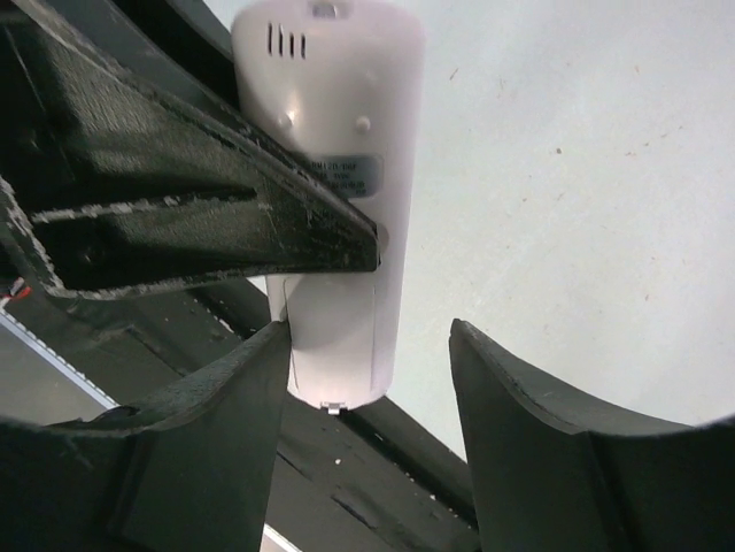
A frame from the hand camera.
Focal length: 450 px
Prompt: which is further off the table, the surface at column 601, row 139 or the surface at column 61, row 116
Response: the surface at column 61, row 116

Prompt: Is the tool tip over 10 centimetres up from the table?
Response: yes

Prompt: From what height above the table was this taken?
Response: 37.6 centimetres

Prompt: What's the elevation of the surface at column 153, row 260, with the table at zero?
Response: 25.0 centimetres

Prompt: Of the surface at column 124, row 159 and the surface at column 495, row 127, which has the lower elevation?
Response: the surface at column 495, row 127

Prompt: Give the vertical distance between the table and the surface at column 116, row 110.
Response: 26.9 centimetres

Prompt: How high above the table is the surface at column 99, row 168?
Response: 26.1 centimetres

